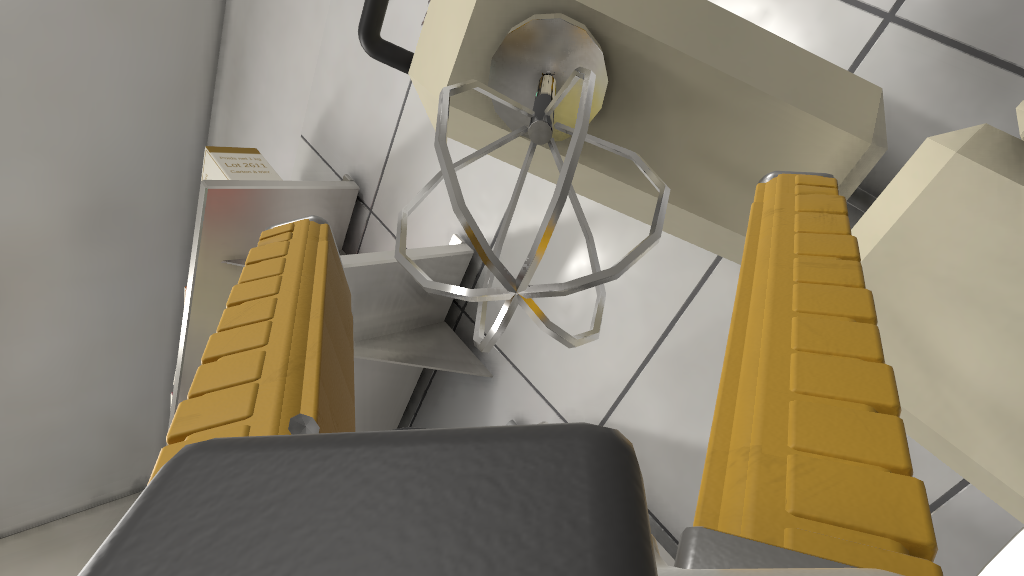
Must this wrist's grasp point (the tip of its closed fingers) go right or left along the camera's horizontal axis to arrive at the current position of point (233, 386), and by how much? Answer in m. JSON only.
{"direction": "left", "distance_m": 0.055}

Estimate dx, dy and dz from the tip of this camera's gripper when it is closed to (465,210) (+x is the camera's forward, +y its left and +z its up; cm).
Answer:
(-2.6, 1.9, 0.5)

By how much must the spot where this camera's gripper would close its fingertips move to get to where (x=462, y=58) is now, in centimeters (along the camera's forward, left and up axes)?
(23.9, 4.3, 15.0)

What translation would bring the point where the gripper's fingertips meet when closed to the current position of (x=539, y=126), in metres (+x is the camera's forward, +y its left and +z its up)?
(0.106, -0.006, 0.063)

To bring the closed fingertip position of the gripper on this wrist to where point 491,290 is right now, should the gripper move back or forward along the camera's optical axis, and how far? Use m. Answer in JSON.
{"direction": "back", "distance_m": 0.022}

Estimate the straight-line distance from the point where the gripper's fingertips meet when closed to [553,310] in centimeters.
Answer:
64.9

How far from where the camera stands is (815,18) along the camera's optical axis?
1.793 ft

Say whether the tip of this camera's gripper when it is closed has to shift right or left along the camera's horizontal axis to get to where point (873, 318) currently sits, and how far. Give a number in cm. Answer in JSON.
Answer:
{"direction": "right", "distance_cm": 5.0}

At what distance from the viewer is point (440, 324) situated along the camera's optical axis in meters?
0.960

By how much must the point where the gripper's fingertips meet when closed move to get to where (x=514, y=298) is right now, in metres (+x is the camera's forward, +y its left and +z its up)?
(-0.022, 0.007, -0.017)

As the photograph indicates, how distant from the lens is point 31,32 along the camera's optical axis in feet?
3.924

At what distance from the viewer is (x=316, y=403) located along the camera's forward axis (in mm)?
95

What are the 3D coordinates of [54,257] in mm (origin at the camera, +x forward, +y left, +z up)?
(1514, 1217, 81)

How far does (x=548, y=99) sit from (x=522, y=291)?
0.200m

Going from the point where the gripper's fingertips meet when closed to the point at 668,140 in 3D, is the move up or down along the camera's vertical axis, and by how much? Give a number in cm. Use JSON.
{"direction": "up", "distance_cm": 9.5}

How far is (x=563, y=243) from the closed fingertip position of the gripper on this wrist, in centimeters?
62.3

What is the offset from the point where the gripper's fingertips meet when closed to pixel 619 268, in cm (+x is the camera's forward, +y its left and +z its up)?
(-2.0, -2.1, -1.0)

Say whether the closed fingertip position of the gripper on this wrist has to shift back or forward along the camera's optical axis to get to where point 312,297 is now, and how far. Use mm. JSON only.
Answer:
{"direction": "back", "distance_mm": 42}

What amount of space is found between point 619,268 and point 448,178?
0.165 ft
